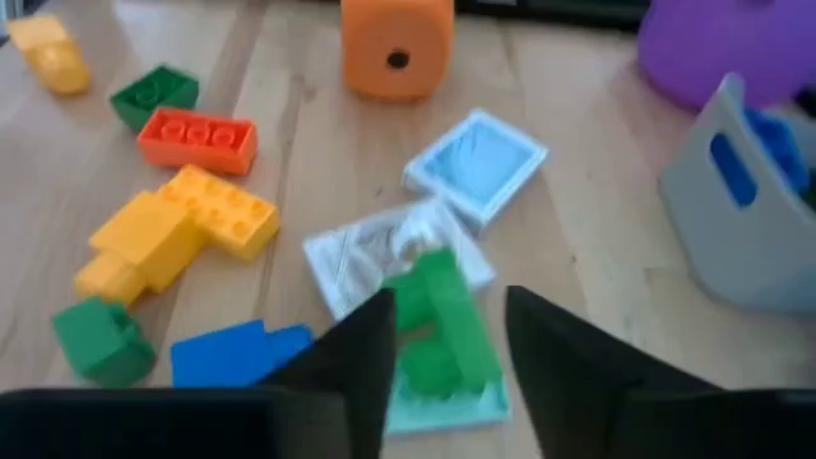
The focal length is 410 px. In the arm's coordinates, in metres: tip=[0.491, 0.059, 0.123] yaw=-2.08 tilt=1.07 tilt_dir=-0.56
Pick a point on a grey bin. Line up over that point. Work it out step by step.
Grey bin: at (749, 244)
Spot straight below the gripper: (412, 417)
Error right in the picture ≈ 0.195 m
Error up in the picture ≈ 0.095 m
Picture right, in the arm's axes = (cos(yaw), sin(yaw)) = (cos(-2.08), sin(-2.08)) = (-0.487, -0.873)
Picture up, in the arm's axes = (-sin(yaw), cos(yaw)) = (0.873, -0.487)
Move = error right · picture right + error up · picture up = 0.195 · (-0.487, -0.873) + 0.095 · (0.873, -0.487) = (-0.012, -0.216) m
Goal = tip + move = (0.491, 0.059) + (-0.012, -0.216) = (0.479, -0.157) m
Distance to move = √((-0.012)² + (-0.216)²) = 0.216 m
Lined up before moving (within 0.02 m)? 0.216 ≥ 0.02, so no
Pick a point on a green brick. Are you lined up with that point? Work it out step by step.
Green brick: at (109, 351)
Spot straight below the gripper: (412, 417)
Error right in the picture ≈ -0.130 m
Error up in the picture ≈ 0.015 m
Picture right, in the arm's axes = (cos(yaw), sin(yaw)) = (cos(-2.08), sin(-2.08)) = (-0.487, -0.873)
Picture up, in the arm's axes = (-sin(yaw), cos(yaw)) = (0.873, -0.487)
Move = error right · picture right + error up · picture up = -0.130 · (-0.487, -0.873) + 0.015 · (0.873, -0.487) = (0.076, 0.106) m
Goal = tip + move = (0.491, 0.059) + (0.076, 0.106) = (0.567, 0.165) m
Distance to move = √(0.076² + 0.106²) = 0.130 m
Lined up (within 0.02 m)? 0.130 ≥ 0.02, so no
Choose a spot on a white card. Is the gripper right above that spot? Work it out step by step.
White card: at (477, 165)
Spot straight below the gripper: (412, 417)
Error right in the picture ≈ 0.041 m
Error up in the picture ≈ 0.158 m
Picture right, in the arm's axes = (cos(yaw), sin(yaw)) = (cos(-2.08), sin(-2.08)) = (-0.487, -0.873)
Picture up, in the arm's axes = (-sin(yaw), cos(yaw)) = (0.873, -0.487)
Move = error right · picture right + error up · picture up = 0.041 · (-0.487, -0.873) + 0.158 · (0.873, -0.487) = (0.118, -0.113) m
Goal = tip + move = (0.491, 0.059) + (0.118, -0.113) = (0.609, -0.054) m
Distance to move = √(0.118² + (-0.113)²) = 0.163 m
Lined up (within 0.02 m)? 0.163 ≥ 0.02, so no
